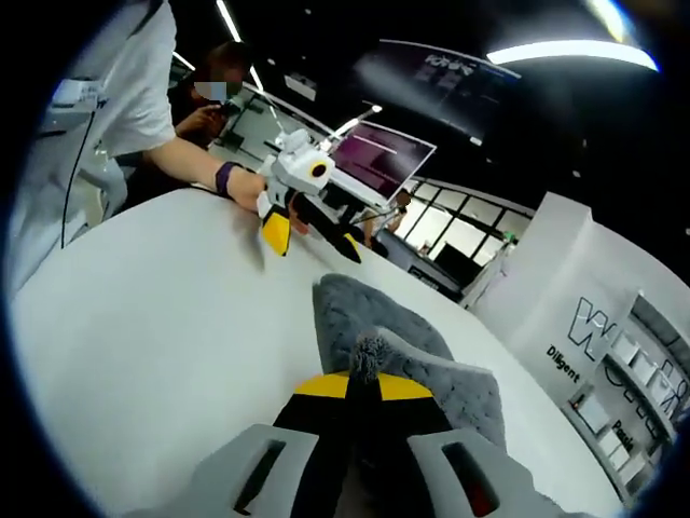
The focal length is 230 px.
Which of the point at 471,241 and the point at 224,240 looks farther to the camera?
the point at 471,241

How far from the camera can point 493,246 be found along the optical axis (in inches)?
134.28

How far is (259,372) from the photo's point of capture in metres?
0.127

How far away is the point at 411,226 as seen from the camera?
17.966 feet

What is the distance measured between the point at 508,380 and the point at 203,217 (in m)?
0.692

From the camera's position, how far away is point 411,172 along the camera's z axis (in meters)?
0.599

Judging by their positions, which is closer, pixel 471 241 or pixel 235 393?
pixel 235 393

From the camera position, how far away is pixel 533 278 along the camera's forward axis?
78.87 inches

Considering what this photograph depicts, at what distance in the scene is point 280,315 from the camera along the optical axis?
0.194m

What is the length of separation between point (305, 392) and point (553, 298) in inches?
110.24

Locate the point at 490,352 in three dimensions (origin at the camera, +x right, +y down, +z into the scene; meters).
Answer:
(0.390, 0.246, 0.563)

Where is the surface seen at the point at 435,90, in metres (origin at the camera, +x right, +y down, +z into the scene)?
(0.235, -0.550, 0.511)

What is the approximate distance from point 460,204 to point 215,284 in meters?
5.006

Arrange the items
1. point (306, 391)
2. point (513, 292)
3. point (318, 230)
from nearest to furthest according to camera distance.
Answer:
point (306, 391) < point (318, 230) < point (513, 292)

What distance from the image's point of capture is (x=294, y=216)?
0.368m

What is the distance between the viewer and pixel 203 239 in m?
0.206

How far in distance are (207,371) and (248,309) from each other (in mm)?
77
